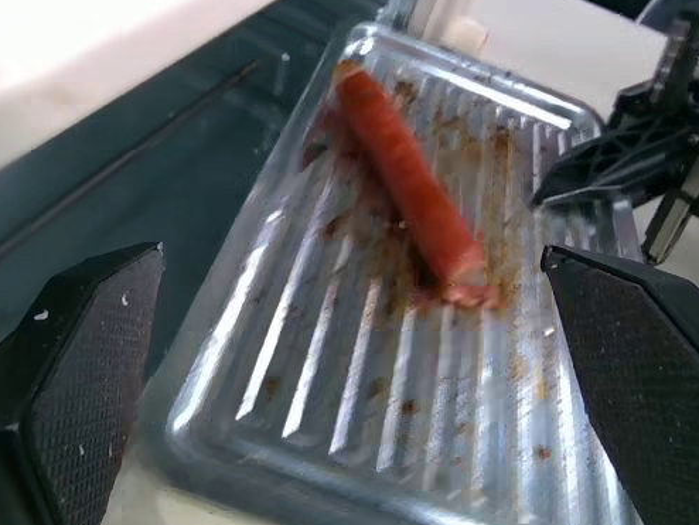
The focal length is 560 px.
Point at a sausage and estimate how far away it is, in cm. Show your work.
Location: (449, 246)
Endpoints: (392, 199), (434, 175)
Span in the image = sqrt((434 - 392)**2 + (199 - 175)**2) = 48 px
Physical span ~ 1.7 cm
Distance = focal length * physical span / span in the image = 560 * 1.7 / 48 = 19.8 cm
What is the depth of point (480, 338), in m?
0.186
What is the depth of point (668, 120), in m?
0.242
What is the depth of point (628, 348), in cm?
7.6
